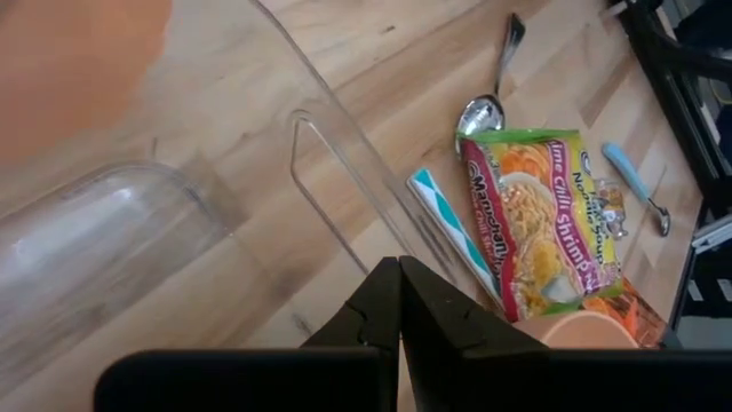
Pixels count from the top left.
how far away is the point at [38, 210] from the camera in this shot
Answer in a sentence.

The camera is 13.9 centimeters from the point at [38, 210].

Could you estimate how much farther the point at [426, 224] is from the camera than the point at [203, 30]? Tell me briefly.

5.6 centimeters, approximately.

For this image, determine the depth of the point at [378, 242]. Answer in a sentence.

That's 22.1 centimeters.

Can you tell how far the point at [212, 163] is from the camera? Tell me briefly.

Maybe 17.7 centimeters.

